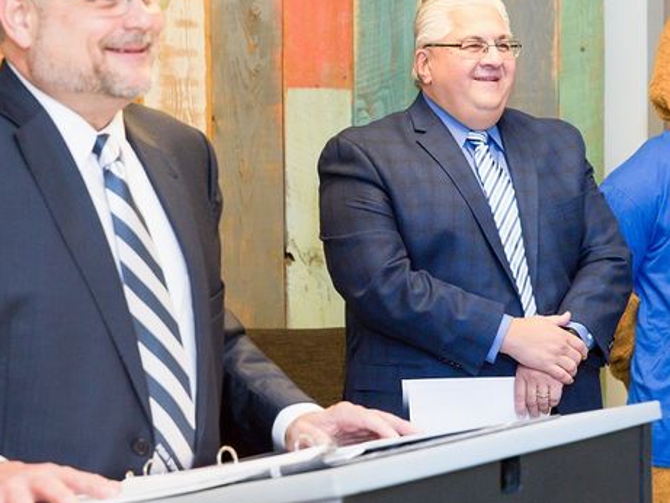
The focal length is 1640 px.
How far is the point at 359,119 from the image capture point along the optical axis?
428 cm

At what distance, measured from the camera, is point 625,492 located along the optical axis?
171 cm

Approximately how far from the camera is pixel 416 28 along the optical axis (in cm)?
357

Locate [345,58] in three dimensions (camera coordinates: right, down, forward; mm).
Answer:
(27, -504, 4285)

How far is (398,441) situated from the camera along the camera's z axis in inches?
59.1

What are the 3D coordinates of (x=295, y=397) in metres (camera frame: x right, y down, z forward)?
(-0.05, 0.18, 2.04)

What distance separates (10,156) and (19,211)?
77 millimetres

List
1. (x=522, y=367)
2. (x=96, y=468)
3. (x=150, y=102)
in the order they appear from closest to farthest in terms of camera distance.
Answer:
(x=96, y=468)
(x=522, y=367)
(x=150, y=102)

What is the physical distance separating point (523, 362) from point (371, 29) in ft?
4.60

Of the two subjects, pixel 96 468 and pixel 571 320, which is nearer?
pixel 96 468

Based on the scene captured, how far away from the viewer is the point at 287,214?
4303 millimetres

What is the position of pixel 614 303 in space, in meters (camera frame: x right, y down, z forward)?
(0.56, 0.10, 3.28)

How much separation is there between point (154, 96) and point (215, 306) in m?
2.20

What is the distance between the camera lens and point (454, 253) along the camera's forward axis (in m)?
3.26

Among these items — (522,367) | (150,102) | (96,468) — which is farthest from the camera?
(150,102)

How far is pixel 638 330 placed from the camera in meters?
3.81

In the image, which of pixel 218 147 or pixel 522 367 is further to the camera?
pixel 218 147

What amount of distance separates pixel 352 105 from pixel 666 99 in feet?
2.75

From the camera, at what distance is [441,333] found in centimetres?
316

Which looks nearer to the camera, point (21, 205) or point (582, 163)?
point (21, 205)

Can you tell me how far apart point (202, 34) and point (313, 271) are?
680mm

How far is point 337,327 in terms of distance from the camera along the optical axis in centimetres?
423

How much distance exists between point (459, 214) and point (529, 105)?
1.11 metres
